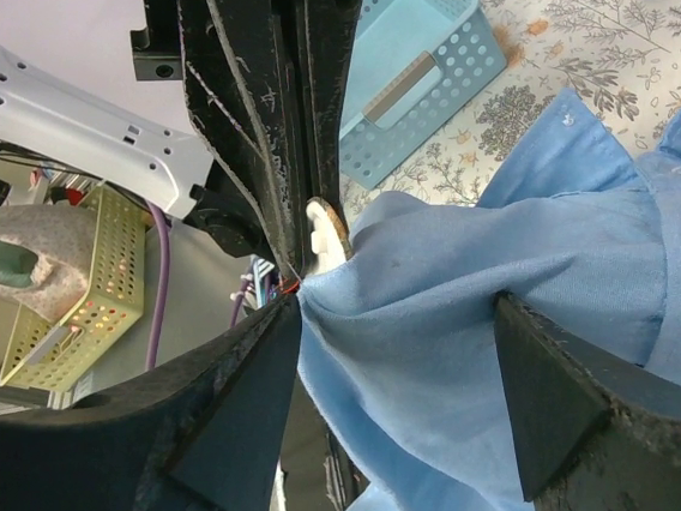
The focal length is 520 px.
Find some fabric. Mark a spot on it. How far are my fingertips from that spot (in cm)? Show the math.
Where the fingertips would meet: at (396, 301), depth ≈ 14.9 cm
Fabric: at (29, 240), depth ≈ 70.2 cm
Ahead = object depth − fingertip depth = 70.2 − 14.9 = 55.3 cm
Right of the fingertips ≈ -50.5 cm
Down from the fingertips ≈ -1.4 cm
Total distance = √(ahead² + right² + down²) = √(55.3² + (-50.5)² + (-1.4)²) = 74.9 cm
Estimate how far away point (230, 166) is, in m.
0.18
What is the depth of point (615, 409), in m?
0.07
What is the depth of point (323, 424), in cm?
44.3
